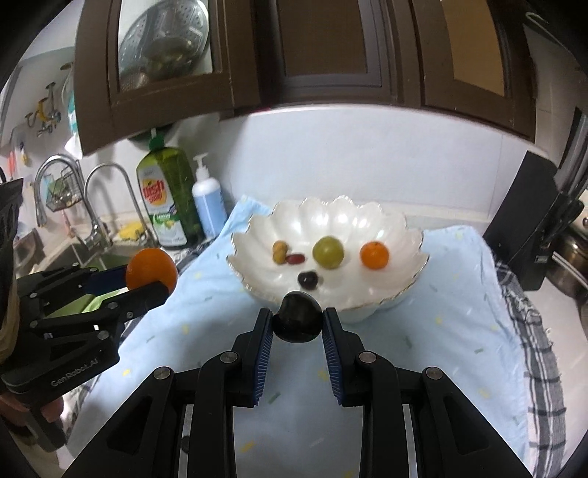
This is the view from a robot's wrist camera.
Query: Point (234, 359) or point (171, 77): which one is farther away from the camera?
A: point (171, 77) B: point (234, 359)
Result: A
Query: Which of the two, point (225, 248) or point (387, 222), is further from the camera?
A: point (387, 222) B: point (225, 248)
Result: B
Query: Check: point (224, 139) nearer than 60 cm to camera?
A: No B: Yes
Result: B
